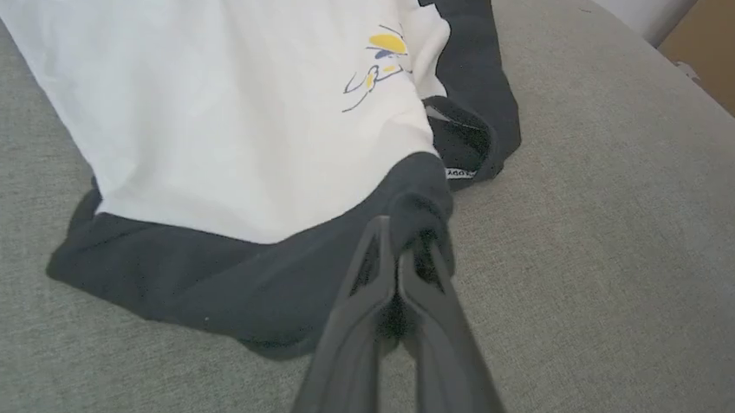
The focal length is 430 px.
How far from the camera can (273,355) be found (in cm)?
17.7

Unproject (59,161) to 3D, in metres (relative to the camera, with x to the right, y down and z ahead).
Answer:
(-0.137, -0.020, 0.201)

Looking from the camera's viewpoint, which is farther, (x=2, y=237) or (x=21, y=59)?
(x=21, y=59)

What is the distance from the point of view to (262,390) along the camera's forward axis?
172mm

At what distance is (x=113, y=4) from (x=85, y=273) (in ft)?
0.645

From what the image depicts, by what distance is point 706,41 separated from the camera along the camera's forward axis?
80.5cm

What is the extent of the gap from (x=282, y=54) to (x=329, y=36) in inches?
1.68

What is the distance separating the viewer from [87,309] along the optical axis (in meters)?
0.170

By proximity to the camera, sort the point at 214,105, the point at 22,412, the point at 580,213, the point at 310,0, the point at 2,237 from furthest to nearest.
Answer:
the point at 310,0
the point at 580,213
the point at 214,105
the point at 2,237
the point at 22,412

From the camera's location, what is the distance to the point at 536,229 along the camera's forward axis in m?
0.245

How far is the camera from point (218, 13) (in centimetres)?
27.9

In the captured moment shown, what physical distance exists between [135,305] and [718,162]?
1.458ft

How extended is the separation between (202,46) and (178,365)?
0.578 ft

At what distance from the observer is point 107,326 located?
16.9cm

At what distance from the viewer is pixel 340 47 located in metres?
0.292

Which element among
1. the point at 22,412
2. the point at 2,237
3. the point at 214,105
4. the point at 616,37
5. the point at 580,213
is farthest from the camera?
the point at 616,37

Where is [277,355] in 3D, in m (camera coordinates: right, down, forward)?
(-0.035, 0.058, 0.176)

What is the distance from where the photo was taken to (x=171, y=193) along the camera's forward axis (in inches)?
7.72

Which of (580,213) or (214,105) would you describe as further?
(580,213)

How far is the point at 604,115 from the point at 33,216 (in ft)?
1.230

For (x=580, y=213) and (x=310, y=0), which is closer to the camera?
(x=580, y=213)

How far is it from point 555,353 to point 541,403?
0.025 m

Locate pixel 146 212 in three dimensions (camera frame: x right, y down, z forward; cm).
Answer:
(-9.1, 0.2, 18.7)
